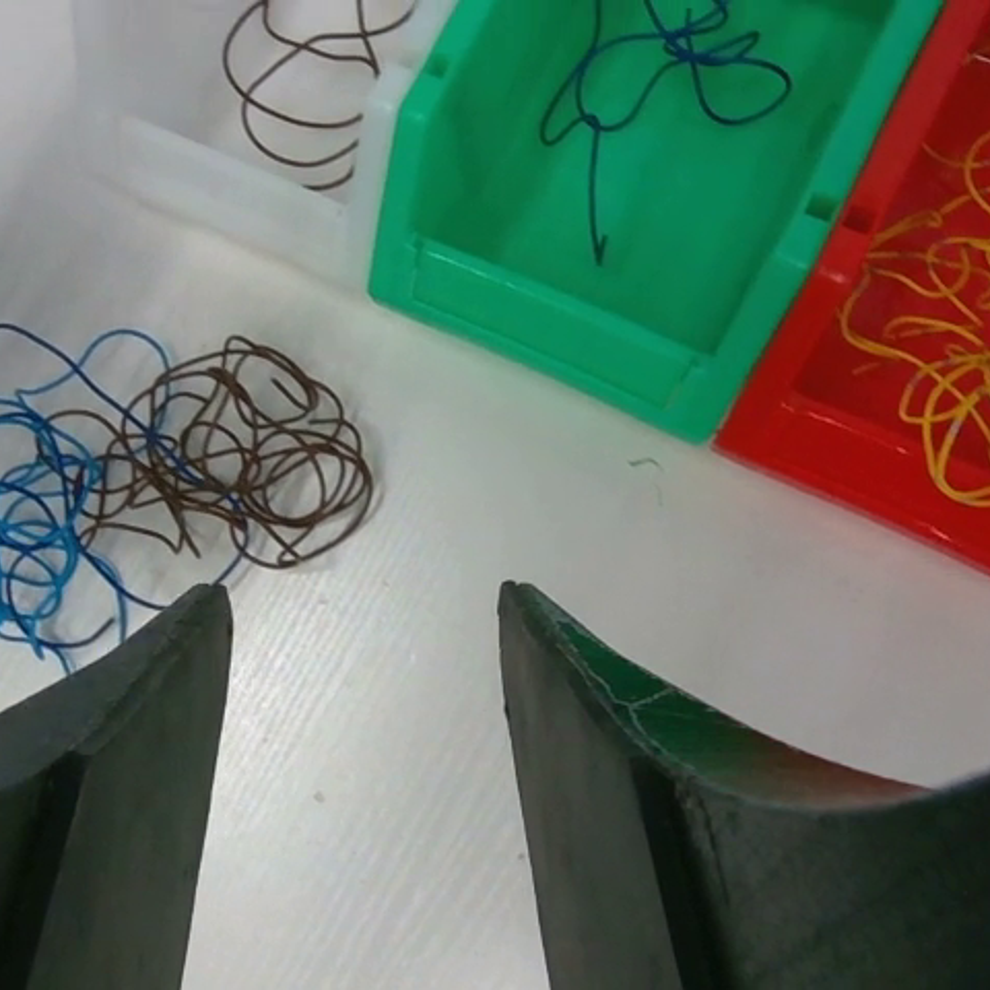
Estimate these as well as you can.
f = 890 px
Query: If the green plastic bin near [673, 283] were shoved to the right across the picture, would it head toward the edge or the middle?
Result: the edge
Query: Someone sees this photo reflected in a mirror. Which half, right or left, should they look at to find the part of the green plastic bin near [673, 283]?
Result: left
